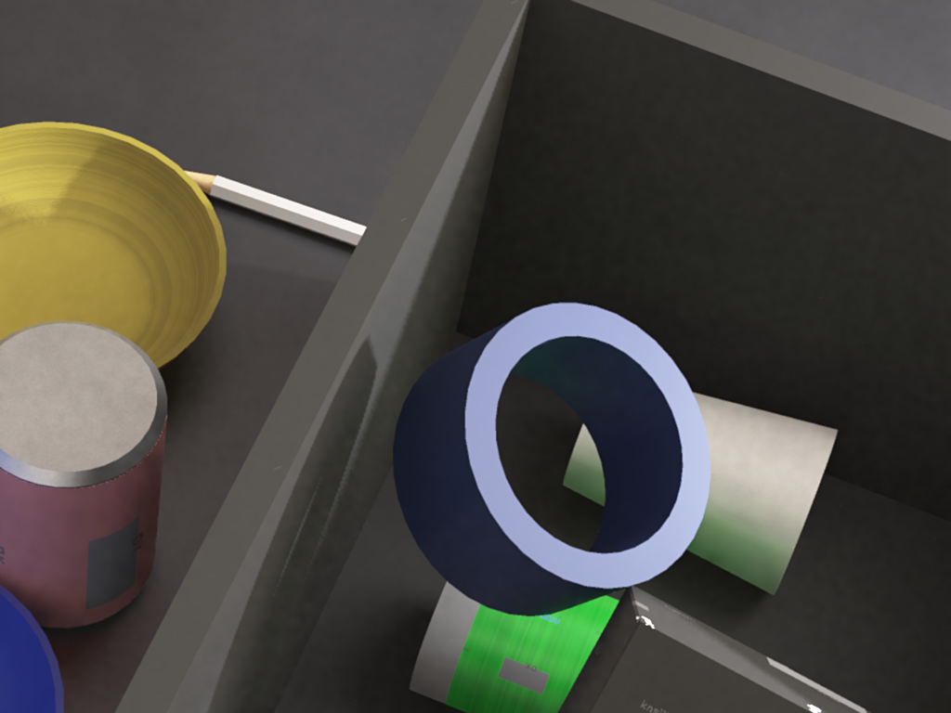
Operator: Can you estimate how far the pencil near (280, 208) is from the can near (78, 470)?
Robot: 24.2 cm
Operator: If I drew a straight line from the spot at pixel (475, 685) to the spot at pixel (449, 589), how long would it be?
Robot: 3.7 cm
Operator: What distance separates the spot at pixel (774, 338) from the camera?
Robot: 113.8 cm
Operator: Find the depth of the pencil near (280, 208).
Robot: 122.7 cm
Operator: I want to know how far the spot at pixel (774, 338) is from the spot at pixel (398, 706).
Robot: 21.1 cm
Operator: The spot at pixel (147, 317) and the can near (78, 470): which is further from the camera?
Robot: The spot at pixel (147, 317)
